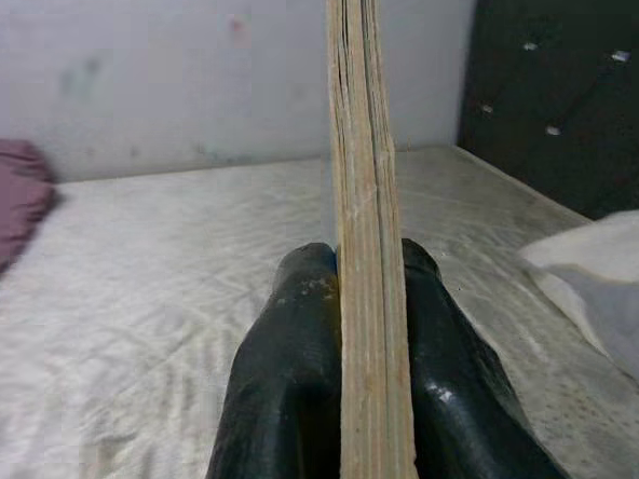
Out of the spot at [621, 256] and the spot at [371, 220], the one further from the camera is the spot at [621, 256].
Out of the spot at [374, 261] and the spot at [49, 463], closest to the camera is the spot at [374, 261].
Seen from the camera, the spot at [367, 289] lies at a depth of 64 mm.
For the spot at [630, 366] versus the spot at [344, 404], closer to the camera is the spot at [344, 404].
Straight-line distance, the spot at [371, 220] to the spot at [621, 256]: 743 mm.
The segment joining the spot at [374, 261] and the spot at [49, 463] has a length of 621 mm.
